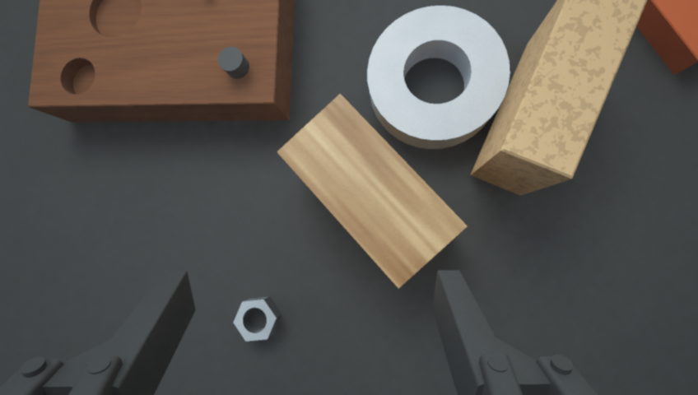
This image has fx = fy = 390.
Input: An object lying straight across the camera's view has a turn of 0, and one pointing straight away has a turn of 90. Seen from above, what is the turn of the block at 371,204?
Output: 48 deg
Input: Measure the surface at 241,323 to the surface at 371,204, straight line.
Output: 9.4cm
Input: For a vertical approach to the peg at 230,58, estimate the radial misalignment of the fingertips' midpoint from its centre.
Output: 11.1cm
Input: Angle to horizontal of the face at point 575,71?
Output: 0 deg
